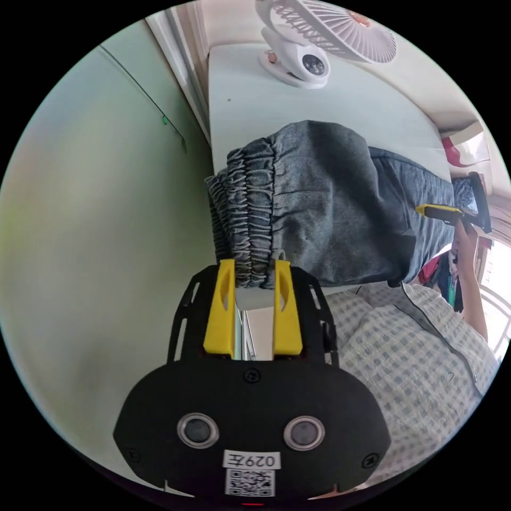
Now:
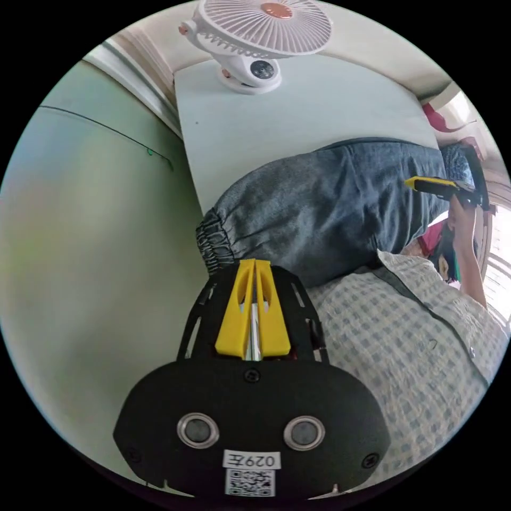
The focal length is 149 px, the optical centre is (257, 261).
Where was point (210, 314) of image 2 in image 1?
on the gripper
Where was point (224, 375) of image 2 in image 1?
on the gripper
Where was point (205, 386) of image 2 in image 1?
on the gripper
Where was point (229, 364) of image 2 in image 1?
on the gripper
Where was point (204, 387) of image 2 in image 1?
on the gripper
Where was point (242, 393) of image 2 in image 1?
on the gripper
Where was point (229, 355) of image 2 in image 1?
on the gripper
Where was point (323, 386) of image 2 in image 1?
on the gripper
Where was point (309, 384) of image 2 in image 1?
on the gripper
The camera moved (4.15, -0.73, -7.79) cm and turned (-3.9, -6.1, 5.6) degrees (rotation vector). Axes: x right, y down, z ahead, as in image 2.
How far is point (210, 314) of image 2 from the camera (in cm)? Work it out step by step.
In image 1: it moves with the camera, so can't triangulate
Depth ≈ 7.5 cm
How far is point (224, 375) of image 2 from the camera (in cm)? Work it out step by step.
In image 1: it moves with the camera, so can't triangulate
Depth ≈ 4.5 cm
